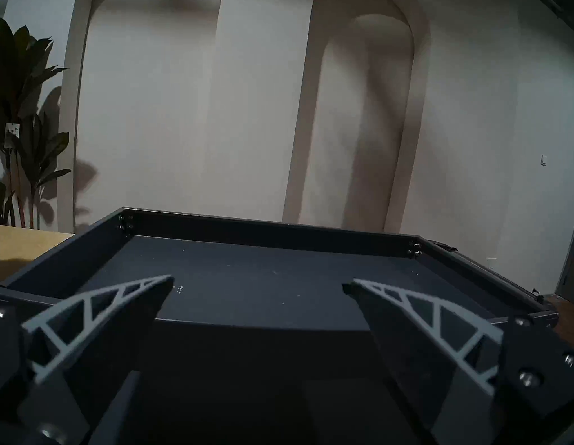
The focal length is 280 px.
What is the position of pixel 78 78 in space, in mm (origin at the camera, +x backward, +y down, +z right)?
(-1306, -829, -1198)

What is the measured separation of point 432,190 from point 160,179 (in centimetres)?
173.4

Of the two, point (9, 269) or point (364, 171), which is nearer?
point (9, 269)

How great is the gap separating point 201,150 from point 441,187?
1.565m

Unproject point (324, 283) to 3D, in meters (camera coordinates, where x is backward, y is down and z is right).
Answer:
(-0.468, 0.104, 0.063)

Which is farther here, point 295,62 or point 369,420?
point 295,62

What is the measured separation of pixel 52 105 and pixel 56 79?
0.467 feet

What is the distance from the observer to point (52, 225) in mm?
1340

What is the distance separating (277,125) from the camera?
58.00 inches

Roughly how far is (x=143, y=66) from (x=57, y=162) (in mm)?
738

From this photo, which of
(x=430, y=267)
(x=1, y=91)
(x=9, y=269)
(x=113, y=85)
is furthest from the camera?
(x=113, y=85)

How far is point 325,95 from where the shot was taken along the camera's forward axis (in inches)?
65.92

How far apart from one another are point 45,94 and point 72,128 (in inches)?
9.88

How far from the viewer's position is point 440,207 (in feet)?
6.005

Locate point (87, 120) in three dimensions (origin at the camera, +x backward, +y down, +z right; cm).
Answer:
(-140.5, -59.9, -117.6)

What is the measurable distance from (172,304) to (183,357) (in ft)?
0.419

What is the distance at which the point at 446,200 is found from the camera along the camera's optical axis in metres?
1.826

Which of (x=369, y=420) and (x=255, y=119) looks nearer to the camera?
(x=369, y=420)

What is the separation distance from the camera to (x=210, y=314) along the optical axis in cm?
33.6

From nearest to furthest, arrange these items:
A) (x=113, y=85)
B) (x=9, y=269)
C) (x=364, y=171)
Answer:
(x=9, y=269)
(x=113, y=85)
(x=364, y=171)

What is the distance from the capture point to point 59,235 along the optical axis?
0.607 meters

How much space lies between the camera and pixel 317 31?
61.47 inches

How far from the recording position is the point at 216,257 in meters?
0.491
